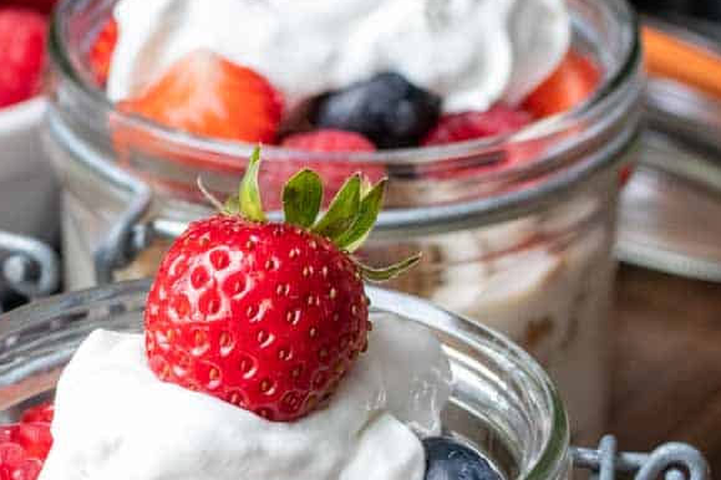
* **the whipped cream swirl at <341, 18> camera depth:** 67.1 cm
* **nearest pick (point <121, 368>, point <583, 76>):** Point <121, 368>
* **depth of point <442, 267>:** 65.9 cm
* **point <497, 404> z-depth:** 59.3 cm
* **measured distance the whipped cream swirl at <341, 18> to point <121, 368>:** 12.0 cm
